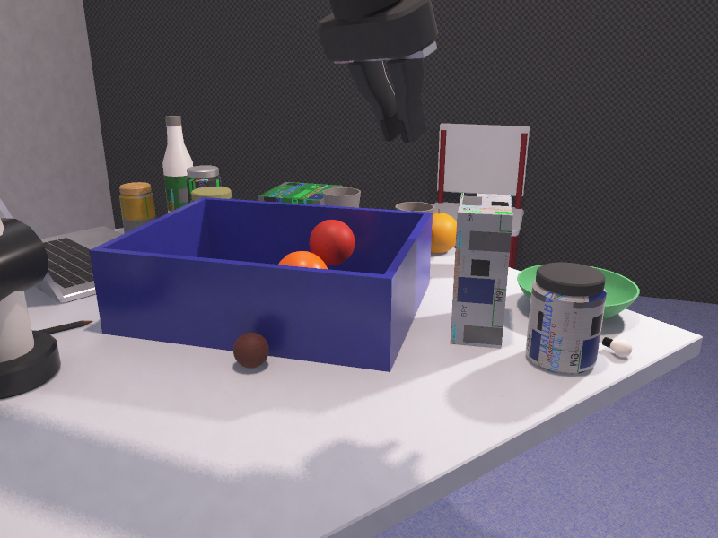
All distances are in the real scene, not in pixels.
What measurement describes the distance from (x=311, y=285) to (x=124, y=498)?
304 millimetres

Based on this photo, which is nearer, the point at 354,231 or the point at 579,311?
the point at 579,311

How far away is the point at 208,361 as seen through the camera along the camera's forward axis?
770 mm

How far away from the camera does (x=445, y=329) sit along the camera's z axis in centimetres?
85.5

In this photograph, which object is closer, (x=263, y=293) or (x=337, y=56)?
(x=337, y=56)

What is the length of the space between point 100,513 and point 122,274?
0.35 meters

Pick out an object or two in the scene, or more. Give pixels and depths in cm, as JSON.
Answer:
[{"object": "bulb", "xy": [618, 346], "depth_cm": 77.1}, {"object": "jar", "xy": [565, 317], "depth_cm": 71.0}, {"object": "pencil", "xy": [66, 326], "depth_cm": 85.0}]

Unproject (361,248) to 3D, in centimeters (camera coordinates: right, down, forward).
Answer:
(0.4, -3.3, 101.5)

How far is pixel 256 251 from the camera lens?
1068mm

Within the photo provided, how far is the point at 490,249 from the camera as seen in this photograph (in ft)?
2.49

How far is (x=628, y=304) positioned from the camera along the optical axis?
0.84 m

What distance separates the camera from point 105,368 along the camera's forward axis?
753 mm

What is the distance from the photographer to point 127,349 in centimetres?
80.1

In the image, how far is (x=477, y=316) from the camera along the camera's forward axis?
793 mm

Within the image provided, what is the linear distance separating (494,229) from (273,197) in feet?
2.28

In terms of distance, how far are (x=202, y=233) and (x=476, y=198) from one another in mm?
488

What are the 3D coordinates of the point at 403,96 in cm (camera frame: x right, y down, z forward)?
(3.4, -13.3, 47.6)
